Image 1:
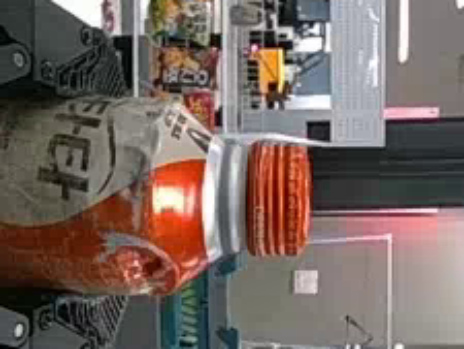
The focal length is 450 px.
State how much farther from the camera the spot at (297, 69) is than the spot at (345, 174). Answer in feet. 23.2 feet more distance.
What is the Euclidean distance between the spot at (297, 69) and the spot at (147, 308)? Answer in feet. Estimated: 28.4 feet.
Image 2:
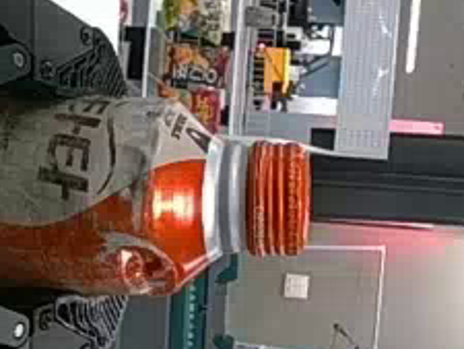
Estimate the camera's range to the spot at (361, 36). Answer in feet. It's about 5.1 feet away.
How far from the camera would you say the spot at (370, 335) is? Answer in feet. It's 7.5 feet away.
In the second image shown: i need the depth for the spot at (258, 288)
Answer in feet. 7.8 feet from the camera.
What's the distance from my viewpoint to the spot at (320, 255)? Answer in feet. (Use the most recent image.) Close to 7.6 feet.
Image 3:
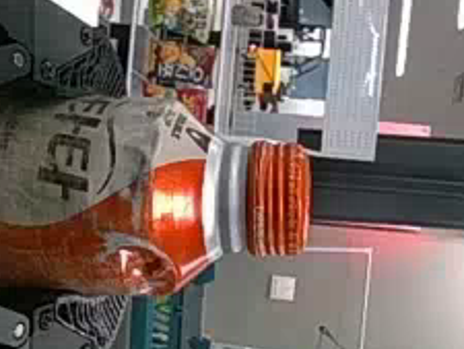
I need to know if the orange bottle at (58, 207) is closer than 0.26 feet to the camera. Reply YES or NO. NO
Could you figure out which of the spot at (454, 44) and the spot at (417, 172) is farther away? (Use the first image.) The spot at (454, 44), by depth.
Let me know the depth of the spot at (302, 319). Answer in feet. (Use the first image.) That's 7.7 feet.
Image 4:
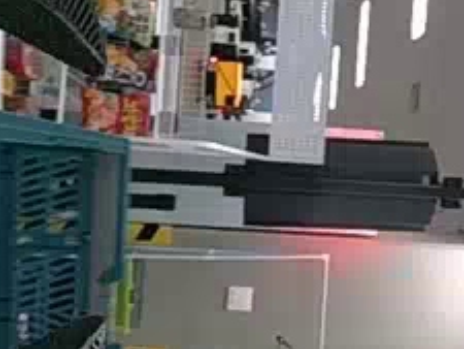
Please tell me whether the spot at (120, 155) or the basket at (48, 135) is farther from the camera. The spot at (120, 155) sits farther back.
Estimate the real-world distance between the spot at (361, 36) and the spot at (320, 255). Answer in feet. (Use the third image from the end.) It comes to 3.9 feet.
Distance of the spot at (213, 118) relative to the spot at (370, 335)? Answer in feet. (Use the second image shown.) roughly 4.9 feet
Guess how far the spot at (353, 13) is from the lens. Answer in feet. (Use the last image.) Roughly 22.9 feet from the viewpoint.
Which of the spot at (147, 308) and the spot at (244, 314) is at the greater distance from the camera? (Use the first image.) The spot at (244, 314) is deeper.
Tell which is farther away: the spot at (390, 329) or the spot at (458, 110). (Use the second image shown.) The spot at (458, 110) is deeper.
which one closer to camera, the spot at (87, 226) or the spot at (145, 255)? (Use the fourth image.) Looks like the spot at (87, 226).
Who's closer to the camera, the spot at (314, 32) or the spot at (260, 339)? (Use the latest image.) The spot at (314, 32) is nearer.
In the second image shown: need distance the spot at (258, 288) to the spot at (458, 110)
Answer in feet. I get 10.1 feet.
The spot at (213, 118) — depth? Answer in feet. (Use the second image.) 5.4 feet, roughly.
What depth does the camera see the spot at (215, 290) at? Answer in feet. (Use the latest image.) The camera is 7.6 feet from the spot at (215, 290).
